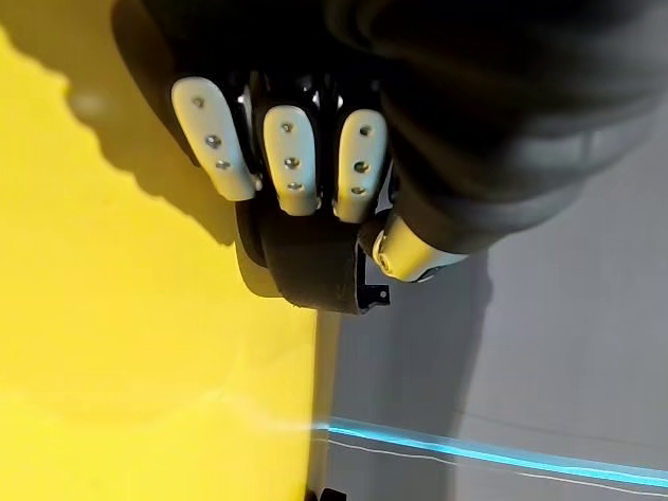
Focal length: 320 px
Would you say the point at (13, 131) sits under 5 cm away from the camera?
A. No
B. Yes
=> A. No
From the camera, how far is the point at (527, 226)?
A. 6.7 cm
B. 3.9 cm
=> A. 6.7 cm
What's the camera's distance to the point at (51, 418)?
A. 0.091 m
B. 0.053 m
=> A. 0.091 m
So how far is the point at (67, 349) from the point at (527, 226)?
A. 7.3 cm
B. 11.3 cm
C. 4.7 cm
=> B. 11.3 cm
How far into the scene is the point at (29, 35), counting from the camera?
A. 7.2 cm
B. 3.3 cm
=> A. 7.2 cm
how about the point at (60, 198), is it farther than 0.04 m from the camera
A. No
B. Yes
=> B. Yes
